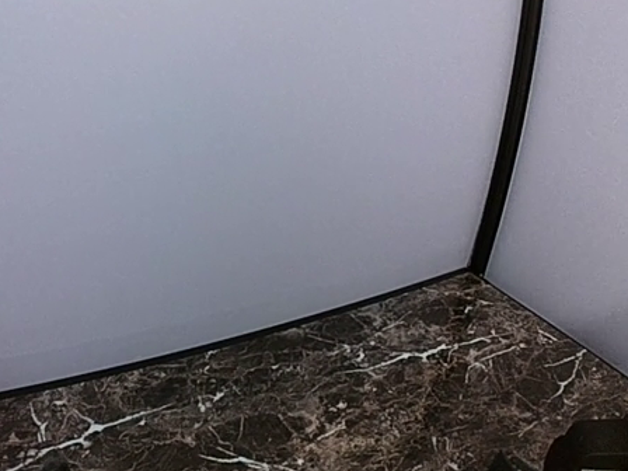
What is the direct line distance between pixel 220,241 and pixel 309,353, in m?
Looks like 0.206 m.
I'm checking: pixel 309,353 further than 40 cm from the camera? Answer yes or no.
yes
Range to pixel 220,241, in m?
About 0.639 m.
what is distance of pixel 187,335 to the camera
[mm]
It's about 671 mm away.
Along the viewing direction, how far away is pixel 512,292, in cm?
Its depth is about 95.9 cm.
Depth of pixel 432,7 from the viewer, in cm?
Estimated at 67.2 cm.
